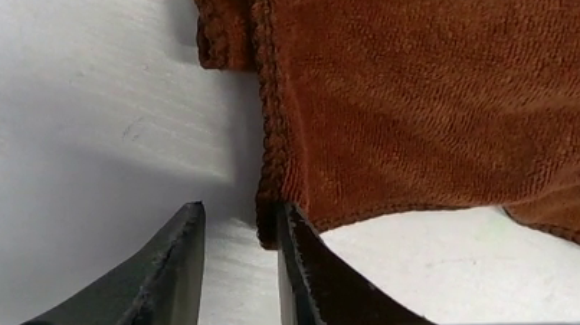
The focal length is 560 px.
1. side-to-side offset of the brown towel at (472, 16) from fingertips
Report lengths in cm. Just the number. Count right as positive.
6.1
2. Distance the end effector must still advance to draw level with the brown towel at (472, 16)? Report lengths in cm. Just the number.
3.7
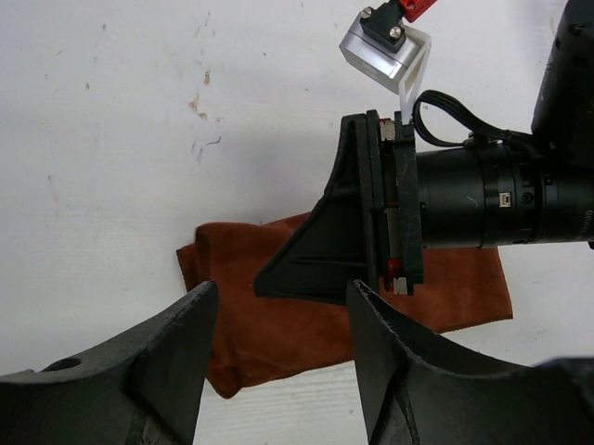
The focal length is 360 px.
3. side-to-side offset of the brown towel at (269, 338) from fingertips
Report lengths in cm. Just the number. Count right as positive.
-2.1
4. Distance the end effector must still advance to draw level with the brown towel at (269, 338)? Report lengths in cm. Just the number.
5.7
